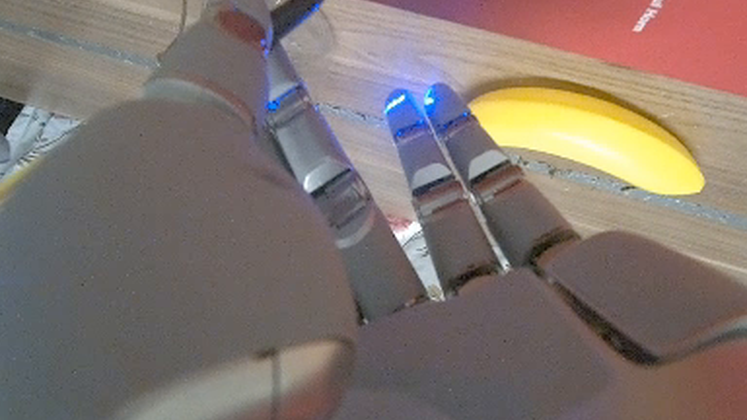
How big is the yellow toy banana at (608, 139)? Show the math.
Physical size ≈ 14.0 cm
Edges: (475, 98), (698, 167)
Size in the image = √((698 - 475)² + (167 - 98)²) = 233 px
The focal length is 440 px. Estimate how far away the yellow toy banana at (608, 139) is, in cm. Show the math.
Depth = focal length × physical size / size in the image = 440 × 14.0 / 233 = 26.4 cm
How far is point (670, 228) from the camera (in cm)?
38.2
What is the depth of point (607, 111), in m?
0.248
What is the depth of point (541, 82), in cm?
26.0
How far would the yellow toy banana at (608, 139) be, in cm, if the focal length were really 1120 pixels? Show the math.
Depth = focal length × physical size / size in the image = 1120 × 14.0 / 233 = 67.3 cm
